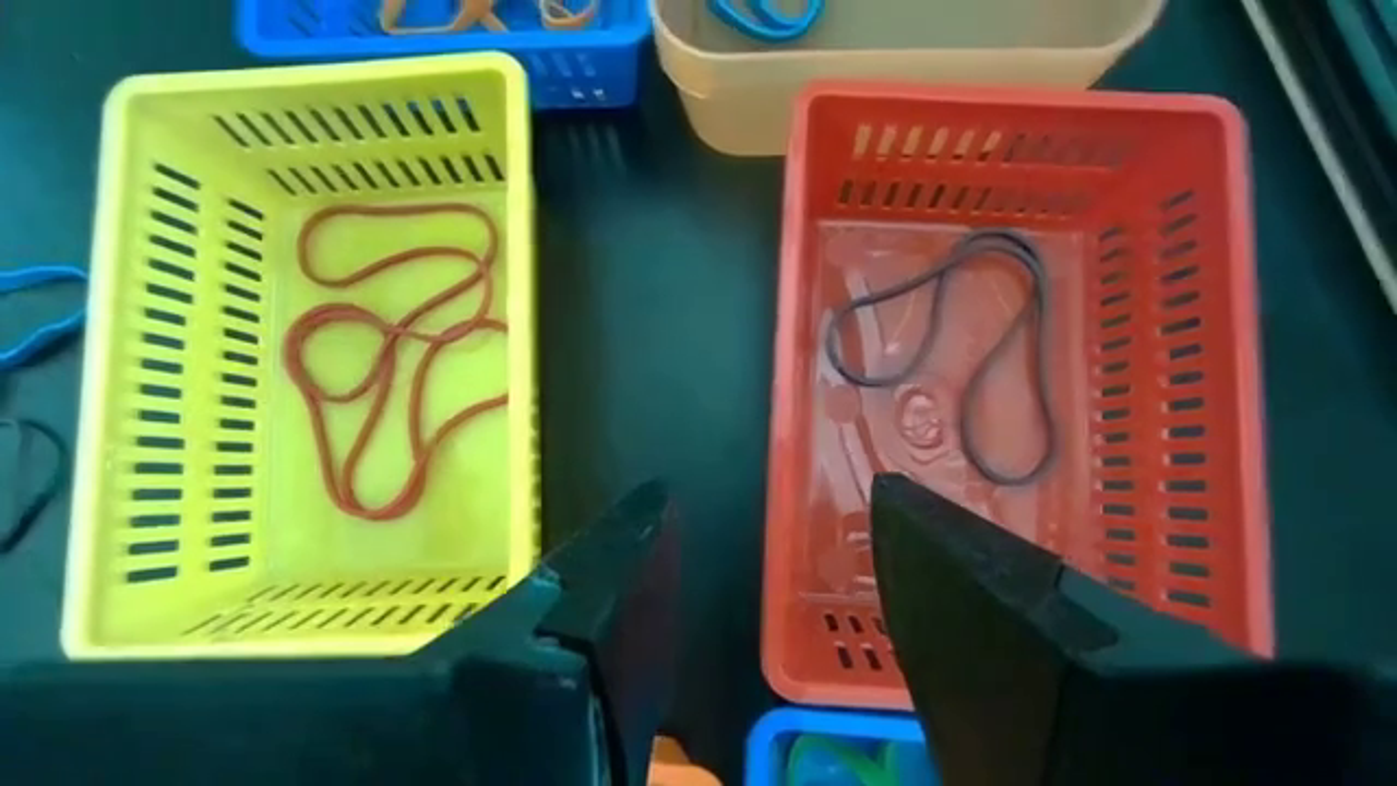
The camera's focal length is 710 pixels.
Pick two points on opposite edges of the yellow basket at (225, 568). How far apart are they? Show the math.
Actual span ≈ 11.5 cm
Opposite edges: (86, 360), (533, 353)
Span in the image = sqrt((533 - 86)^2 + (360 - 353)^2) = 447 px
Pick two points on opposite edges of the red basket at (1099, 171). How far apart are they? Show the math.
Actual span ≈ 11.5 cm
Opposite edges: (772, 392), (1261, 408)
Span in the image = sqrt((1261 - 772)^2 + (408 - 392)^2) = 489 px
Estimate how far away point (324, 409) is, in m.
0.229
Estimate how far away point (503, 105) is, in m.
0.197
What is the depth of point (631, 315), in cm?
23.4
